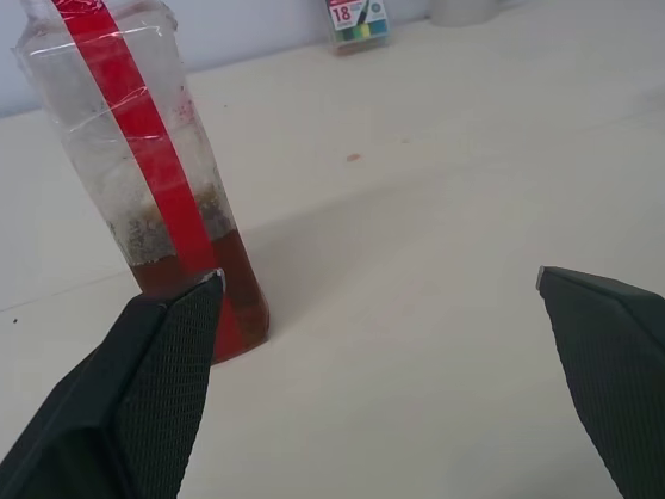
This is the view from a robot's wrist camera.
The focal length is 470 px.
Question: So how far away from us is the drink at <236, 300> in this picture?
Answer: About 19.3 centimeters.

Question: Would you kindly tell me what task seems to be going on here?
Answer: The open gripper may be getting ready to pick something up.

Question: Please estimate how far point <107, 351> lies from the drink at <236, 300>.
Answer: About 12.5 centimeters.

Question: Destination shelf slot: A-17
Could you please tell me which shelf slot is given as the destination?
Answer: The destination shelf slot is A-17.

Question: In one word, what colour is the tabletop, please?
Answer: White

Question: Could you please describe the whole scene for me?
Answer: A clear plastic bottle with a red stripe down its side stands on a pale surface, partly filled with brownish liquid topped by foam. A small package marked with the number 18 sits near the back, beside part of a pale rounded object. Two dark, ridged gripper fingers reach in from the lower left and the right.

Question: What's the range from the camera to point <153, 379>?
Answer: About 6.8 centimeters.

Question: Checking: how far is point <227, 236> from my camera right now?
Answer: About 18.0 centimeters.

